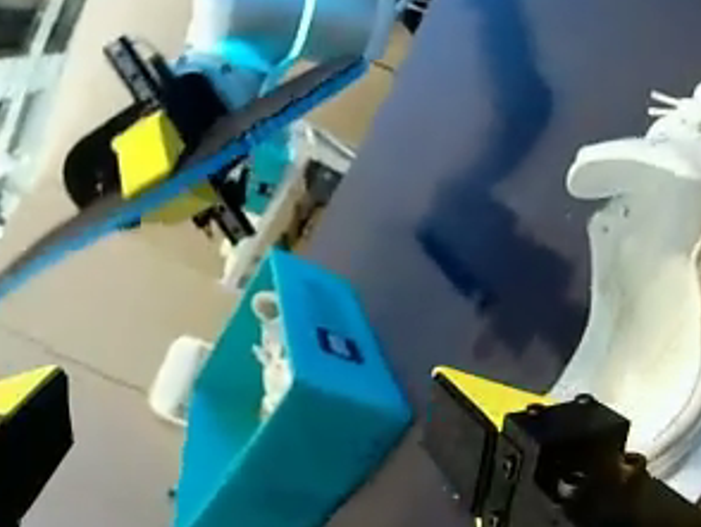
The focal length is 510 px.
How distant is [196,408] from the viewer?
0.788 m

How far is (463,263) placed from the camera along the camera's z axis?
54.8 centimetres

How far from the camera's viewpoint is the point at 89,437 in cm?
197.4

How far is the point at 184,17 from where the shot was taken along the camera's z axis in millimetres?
2079

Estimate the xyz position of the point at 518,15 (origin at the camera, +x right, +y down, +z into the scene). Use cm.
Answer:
(24.6, -32.5, 61.0)

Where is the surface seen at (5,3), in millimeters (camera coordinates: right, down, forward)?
(-4494, -3388, 4885)

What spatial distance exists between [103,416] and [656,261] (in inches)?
95.85

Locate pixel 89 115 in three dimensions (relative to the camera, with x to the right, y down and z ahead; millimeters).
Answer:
(-1351, -755, 2296)

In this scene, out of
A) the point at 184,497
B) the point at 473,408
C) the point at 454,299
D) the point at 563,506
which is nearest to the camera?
the point at 563,506

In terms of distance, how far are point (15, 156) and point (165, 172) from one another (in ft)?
25.736

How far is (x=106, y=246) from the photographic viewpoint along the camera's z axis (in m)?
2.577

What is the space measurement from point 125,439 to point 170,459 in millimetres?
236

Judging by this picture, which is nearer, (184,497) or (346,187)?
(184,497)

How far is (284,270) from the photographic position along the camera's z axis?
27.66 inches

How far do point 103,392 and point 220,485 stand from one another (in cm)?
214.0

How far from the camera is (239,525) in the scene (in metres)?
0.517

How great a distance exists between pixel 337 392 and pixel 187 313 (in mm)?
2394

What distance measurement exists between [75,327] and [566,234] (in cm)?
254.6

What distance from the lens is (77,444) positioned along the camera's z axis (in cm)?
189.2

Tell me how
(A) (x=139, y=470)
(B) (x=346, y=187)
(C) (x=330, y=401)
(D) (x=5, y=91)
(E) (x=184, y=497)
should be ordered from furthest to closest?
(D) (x=5, y=91)
(A) (x=139, y=470)
(B) (x=346, y=187)
(E) (x=184, y=497)
(C) (x=330, y=401)

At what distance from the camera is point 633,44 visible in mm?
391

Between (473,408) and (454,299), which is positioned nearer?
(473,408)

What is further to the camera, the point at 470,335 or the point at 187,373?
the point at 187,373
